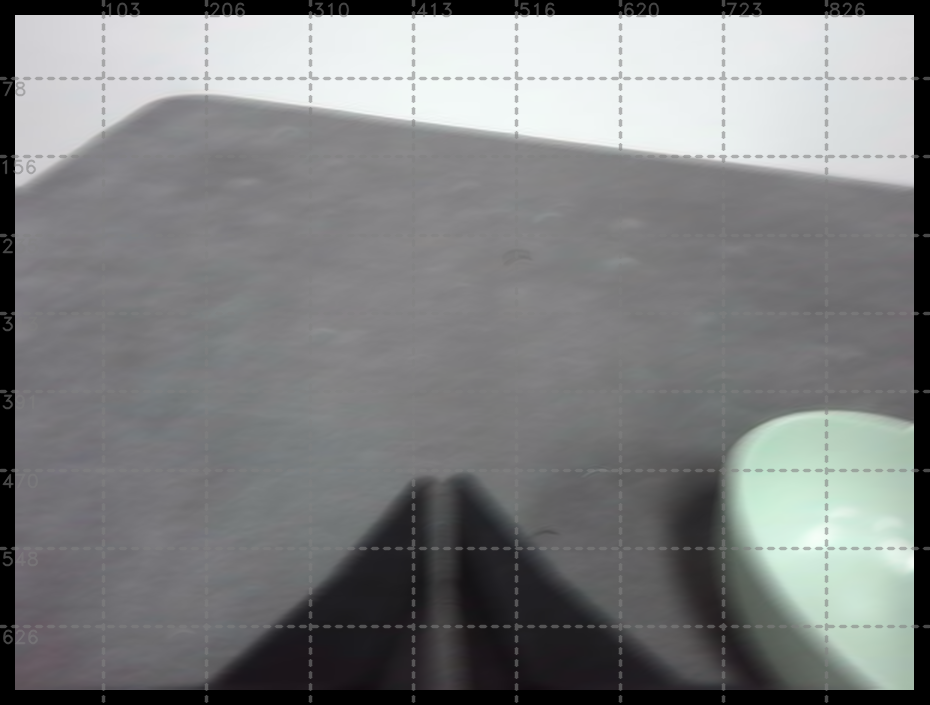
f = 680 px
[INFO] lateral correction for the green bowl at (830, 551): Right
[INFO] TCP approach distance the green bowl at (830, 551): 12.4 centimetres
